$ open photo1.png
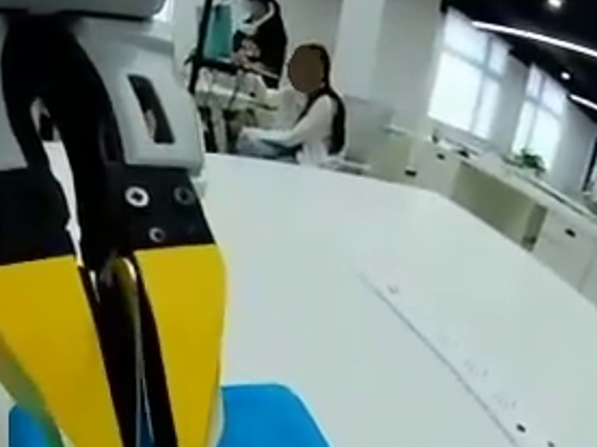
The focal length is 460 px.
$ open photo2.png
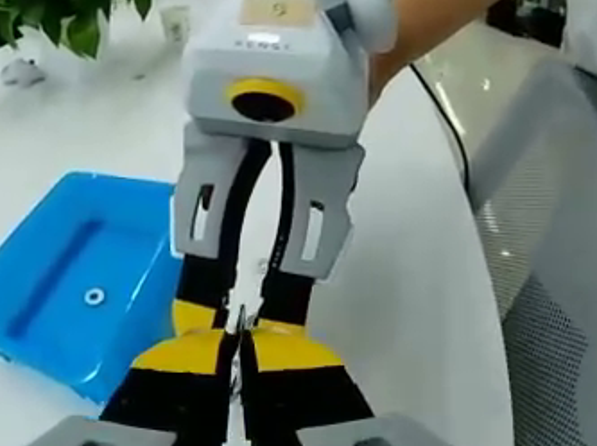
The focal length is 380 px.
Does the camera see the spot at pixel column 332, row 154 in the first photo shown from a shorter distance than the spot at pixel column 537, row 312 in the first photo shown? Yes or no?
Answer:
No
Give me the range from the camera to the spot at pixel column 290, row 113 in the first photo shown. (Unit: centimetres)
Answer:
240.3
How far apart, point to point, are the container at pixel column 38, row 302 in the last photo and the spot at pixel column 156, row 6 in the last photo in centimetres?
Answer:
122.5
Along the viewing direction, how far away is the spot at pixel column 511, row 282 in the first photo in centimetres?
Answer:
68.3
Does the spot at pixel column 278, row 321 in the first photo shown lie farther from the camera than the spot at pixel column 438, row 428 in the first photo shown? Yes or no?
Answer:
Yes
